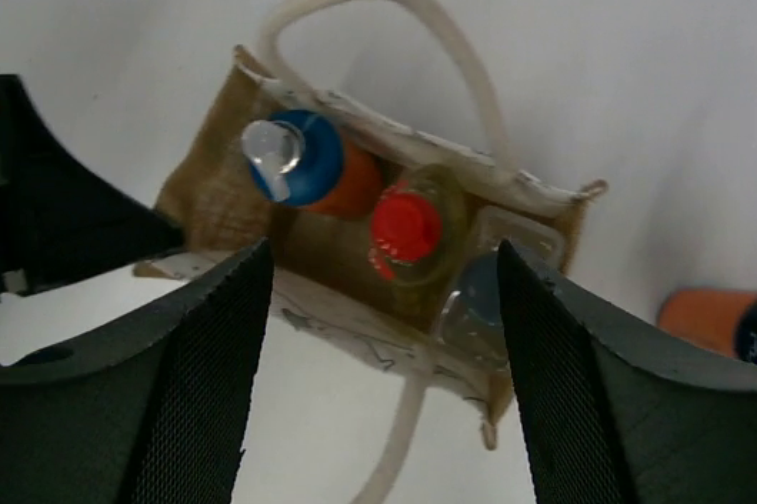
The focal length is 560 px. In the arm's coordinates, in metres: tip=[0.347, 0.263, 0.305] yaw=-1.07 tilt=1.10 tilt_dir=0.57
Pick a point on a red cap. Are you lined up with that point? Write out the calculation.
Red cap: pixel (407, 226)
Going straight down, the gripper lands at: (418, 268)
Gap right in the picture ≈ -0.002 m
Gap up in the picture ≈ 0.016 m
Picture right, in the arm's axes = (cos(yaw), sin(yaw)) = (cos(-1.07), sin(-1.07)) = (0.480, -0.877)
Picture up, in the arm's axes = (-sin(yaw), cos(yaw)) = (0.877, 0.480)
Move = gap right × picture right + gap up × picture up = -0.002 × (0.480, -0.877) + 0.016 × (0.877, 0.480) = (0.013, 0.009) m
Goal = tip + move = (0.347, 0.263) + (0.013, 0.009) = (0.360, 0.272) m
Distance to move = √(0.013² + 0.009²) = 0.016 m
Lined up (within 0.02 m)? 0.016 < 0.02, so yes
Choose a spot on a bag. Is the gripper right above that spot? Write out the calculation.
Bag: pixel (212, 200)
Going straight down, the gripper lands at: (418, 268)
Gap right in the picture ≈ -0.131 m
Gap up in the picture ≈ 0.043 m
Picture right, in the arm's axes = (cos(yaw), sin(yaw)) = (cos(-1.07), sin(-1.07)) = (0.480, -0.877)
Picture up, in the arm's axes = (-sin(yaw), cos(yaw)) = (0.877, 0.480)
Move = gap right × picture right + gap up × picture up = -0.131 × (0.480, -0.877) + 0.043 × (0.877, 0.480) = (-0.025, 0.136) m
Goal = tip + move = (0.347, 0.263) + (-0.025, 0.136) = (0.322, 0.399) m
Distance to move = √((-0.025)² + 0.136²) = 0.138 m
Lined up (within 0.02 m)? 0.138 ≥ 0.02, so no
